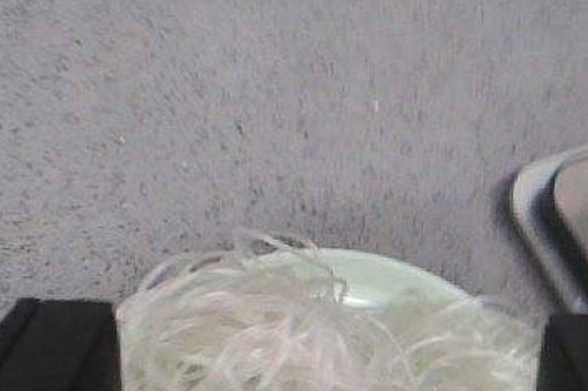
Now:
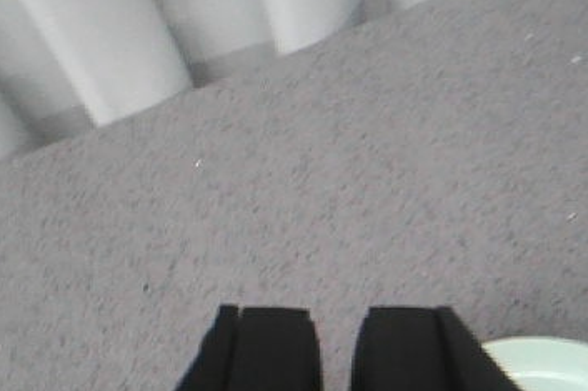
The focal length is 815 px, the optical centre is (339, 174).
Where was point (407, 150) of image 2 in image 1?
[174, 4]
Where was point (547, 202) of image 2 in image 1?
[349, 87]
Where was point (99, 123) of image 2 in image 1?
out of view
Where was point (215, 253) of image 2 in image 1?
out of view
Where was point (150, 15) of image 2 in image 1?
out of view
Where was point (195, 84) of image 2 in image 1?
out of view
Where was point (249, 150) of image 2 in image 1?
out of view
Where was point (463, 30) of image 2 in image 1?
out of view
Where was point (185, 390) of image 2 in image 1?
on the gripper
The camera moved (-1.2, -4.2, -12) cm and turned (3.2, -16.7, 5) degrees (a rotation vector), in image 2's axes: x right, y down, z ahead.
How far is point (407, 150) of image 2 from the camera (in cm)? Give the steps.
In image 1: (174, 4)
Lens distortion: small
Corrected for the turn = (174, 4) rotated by (-3.2, 16.7, -5) degrees = (402, 58)
Disparity in y = 58 − 150 = -92 px
Pixels from centre = 58 − 174 = -116 px
Depth = (focal length × move down − pixels from centre × move ahead) / disparity = (815 × (-4.2) − (-116) × (-12)) / (-92) = (-3423 − 1392) / (-92) = -4815 / (-92) = 52.3 cm
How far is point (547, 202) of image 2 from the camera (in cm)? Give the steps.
In image 1: (349, 87)
Lens distortion: small
Corrected for the turn = (349, 87) rotated by (-3.2, 16.7, -5) degrees = (587, 119)
Disparity in y = 119 − 202 = -83 px
Pixels from centre = 119 − 174 = -55 px
Depth = (focal length × move down − pixels from centre × move ahead) / disparity = (815 × (-4.2) − (-55) × (-12)) / (-83) = (-3423 − 660) / (-83) = -4083 / (-83) = 49.2 cm
